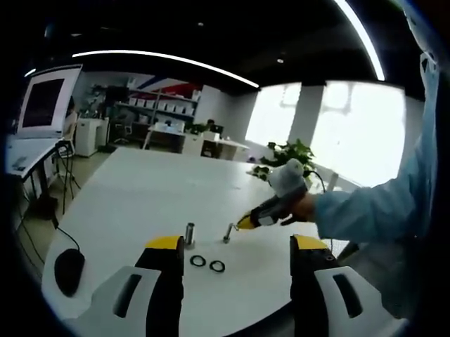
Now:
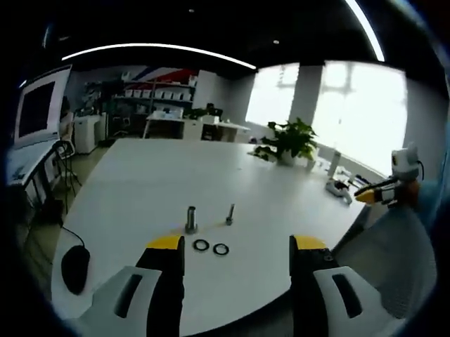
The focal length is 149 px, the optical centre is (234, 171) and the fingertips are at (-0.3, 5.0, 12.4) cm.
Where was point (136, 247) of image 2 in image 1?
[130, 256]
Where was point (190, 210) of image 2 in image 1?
[189, 227]
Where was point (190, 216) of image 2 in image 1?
[189, 232]
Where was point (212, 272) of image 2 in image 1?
[209, 288]
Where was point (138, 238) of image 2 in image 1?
[134, 248]
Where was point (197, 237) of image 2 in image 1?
[194, 253]
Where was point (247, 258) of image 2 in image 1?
[243, 276]
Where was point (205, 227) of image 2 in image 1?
[203, 243]
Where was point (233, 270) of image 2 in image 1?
[229, 287]
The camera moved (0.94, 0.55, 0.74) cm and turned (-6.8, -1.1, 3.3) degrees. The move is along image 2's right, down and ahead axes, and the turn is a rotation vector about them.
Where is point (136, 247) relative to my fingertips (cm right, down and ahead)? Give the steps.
In image 1: (130, 256)
Lens distortion: too large to triangulate
Depth ≈ 22.8 cm
Right of the camera ≈ -20.3 cm
Down from the camera ≈ 15.8 cm
From the fingertips = (right, down, depth) - fingertips = (-20.3, 15.8, 22.8) - (-0.3, 5.0, 12.4) = (-20.0, 10.8, 10.4) cm
If I closed now, would that point be between the fingertips? no
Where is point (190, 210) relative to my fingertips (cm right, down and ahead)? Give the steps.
In image 1: (189, 227)
Lens distortion: small
Without the rotation = (189, 227) rotated by (6.8, 1.1, -3.3) degrees = (196, 210)
Disparity in x = 196 - 190 = 6 px, too small to triangulate
Depth ≈ 30.0 cm
Right of the camera ≈ -9.6 cm
Down from the camera ≈ 8.5 cm
From the fingertips = (right, down, depth) - fingertips = (-9.6, 8.5, 30.0) - (-0.3, 5.0, 12.4) = (-9.3, 3.5, 17.6) cm
If I closed now, would that point be between the fingertips? no
